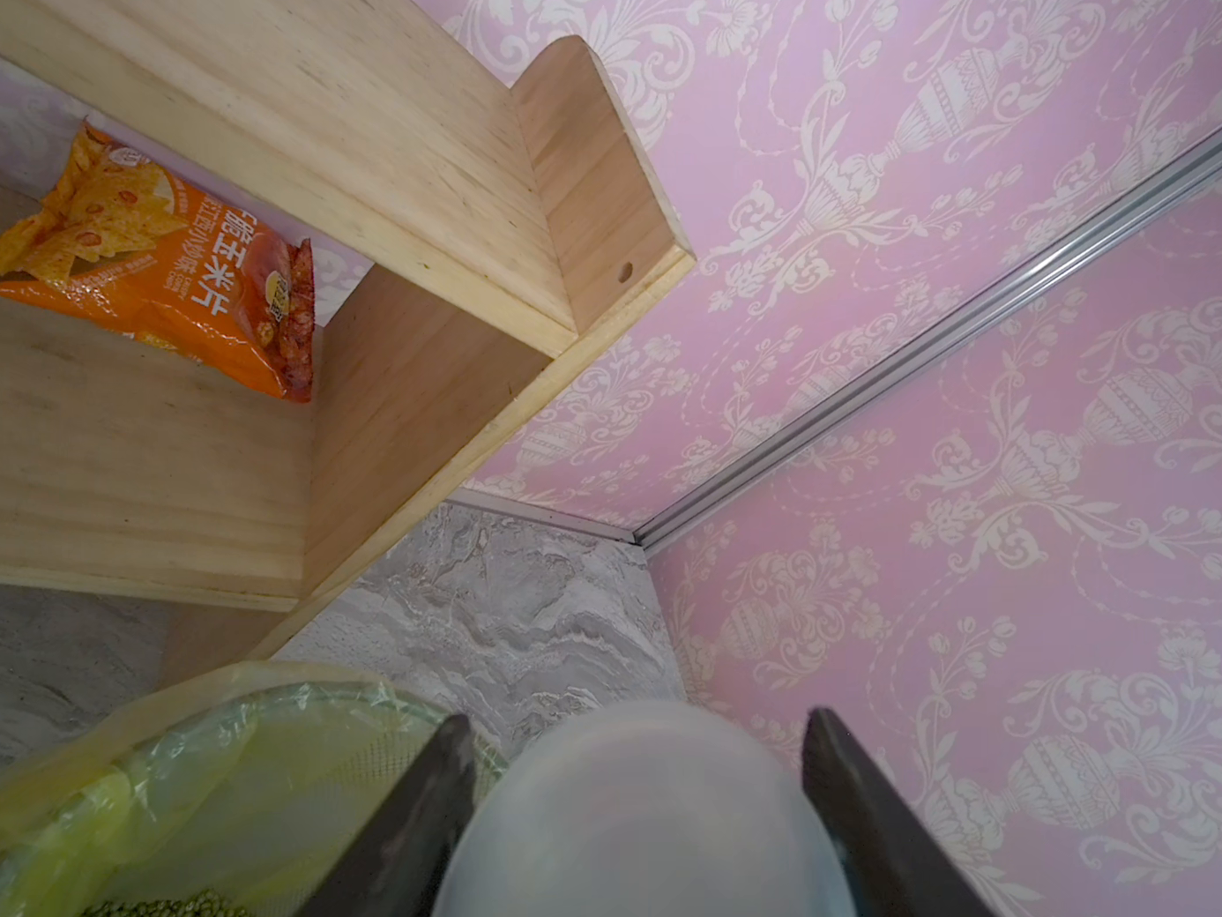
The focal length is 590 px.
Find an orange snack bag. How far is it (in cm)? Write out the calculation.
Location: (148, 268)
Edge pixels: (137, 340), (192, 186)
Size in pixels = √((192 - 137)² + (340 - 186)²) = 164 px
Real size ≈ 9.0 cm
Depth = focal length × real size / size in pixels = 590 × 9.0 / 164 = 32.4 cm
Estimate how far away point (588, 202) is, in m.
0.255
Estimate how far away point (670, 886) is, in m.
0.074
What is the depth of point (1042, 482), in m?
0.715
